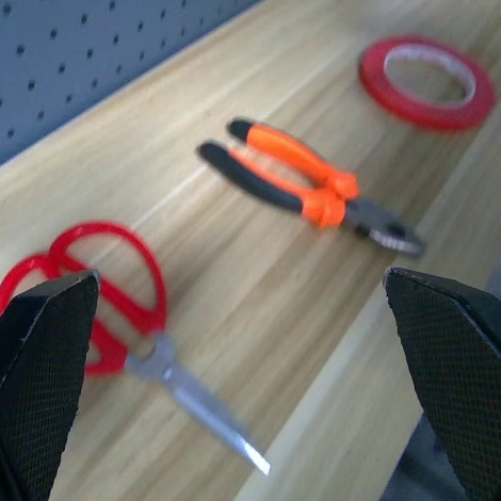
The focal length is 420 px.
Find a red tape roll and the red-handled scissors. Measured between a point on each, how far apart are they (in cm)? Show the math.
Red tape roll: at (454, 116), depth ≈ 33.3 cm
Red-handled scissors: at (160, 367), depth ≈ 21.6 cm
Gap in the image plane ≈ 28.0 cm
Depth gap = 33.3 - 21.6 = 11.7 cm
Distance = sqrt(gap in the image plane^2 + depth gap^2) = sqrt(28.0^2 + 11.7^2) = 30.3 cm
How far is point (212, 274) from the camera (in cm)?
25.0
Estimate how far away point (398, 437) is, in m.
0.210
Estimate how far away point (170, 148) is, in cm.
30.1
